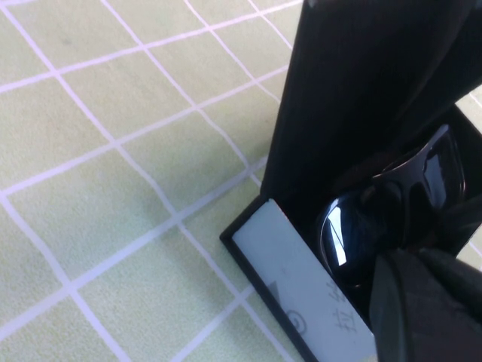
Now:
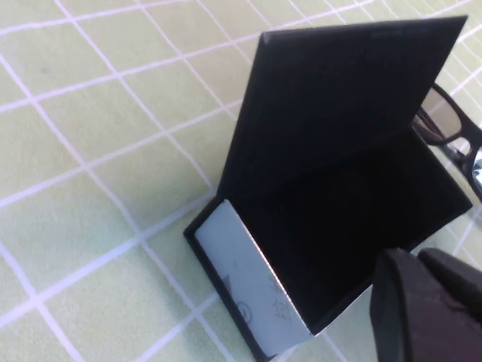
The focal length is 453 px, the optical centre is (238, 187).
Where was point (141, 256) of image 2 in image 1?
[179, 238]
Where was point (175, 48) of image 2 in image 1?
[202, 19]
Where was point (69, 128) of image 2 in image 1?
[95, 103]
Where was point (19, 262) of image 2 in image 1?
[49, 246]
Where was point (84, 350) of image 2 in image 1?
[124, 341]
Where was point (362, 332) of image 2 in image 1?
hidden
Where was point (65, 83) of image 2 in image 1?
[88, 55]
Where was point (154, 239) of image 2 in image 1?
[190, 220]
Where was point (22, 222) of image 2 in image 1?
[51, 203]
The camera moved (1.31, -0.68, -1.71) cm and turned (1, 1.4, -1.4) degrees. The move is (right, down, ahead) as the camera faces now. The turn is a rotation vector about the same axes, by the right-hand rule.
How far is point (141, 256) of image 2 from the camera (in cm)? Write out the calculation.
Same point in image 1: (179, 238)
Lens distortion: small
With the camera's turn undone = (179, 238) rotated by (-1, -1.4, 1.4) degrees = (166, 245)
Parallax in x = 166 − 141 = 25 px
Pixels from centre = 166 − 238 = -72 px
Depth = (focal length × move right − pixels from centre × move ahead) ÷ parallax = (453 × 1.31 − (-72) × (-1.71)) ÷ 25 = (593.43 − 123.12) ÷ 25 = 470.31 ÷ 25 = 18.8 cm
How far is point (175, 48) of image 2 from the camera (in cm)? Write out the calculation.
Same point in image 1: (202, 19)
Lens distortion: small
With the camera's turn undone = (202, 19) rotated by (-1, -1.4, 1.4) degrees = (195, 27)
Parallax in y = 27 − 48 = -21 px
Pixels from centre = 27 − 187 = -160 px
Depth = (focal length × move down − pixels from centre × move ahead) ÷ parallax = (453 × (-0.68) − (-160) × (-1.71)) ÷ (-21) = (-308.04 − 273.6) ÷ (-21) = -581.64 ÷ (-21) = 27.7 cm
